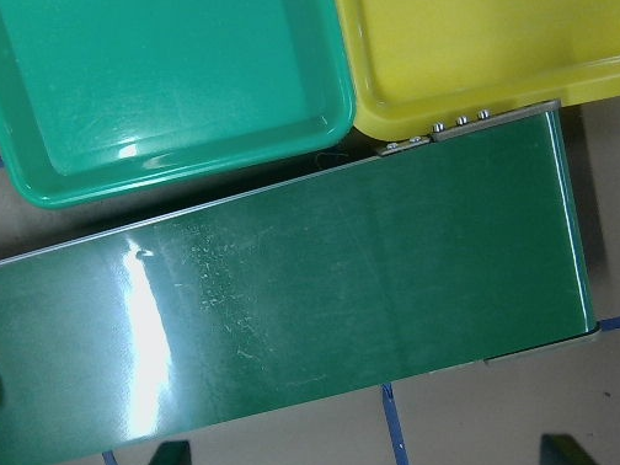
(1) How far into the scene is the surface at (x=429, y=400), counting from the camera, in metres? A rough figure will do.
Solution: 0.47m
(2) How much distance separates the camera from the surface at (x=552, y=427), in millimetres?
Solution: 470mm
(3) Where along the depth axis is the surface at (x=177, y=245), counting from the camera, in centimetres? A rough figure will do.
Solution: 37cm
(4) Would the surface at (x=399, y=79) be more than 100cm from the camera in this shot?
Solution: no
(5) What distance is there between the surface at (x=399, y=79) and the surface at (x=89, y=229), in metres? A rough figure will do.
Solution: 0.26m
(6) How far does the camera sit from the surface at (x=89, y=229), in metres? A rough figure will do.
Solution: 0.45m
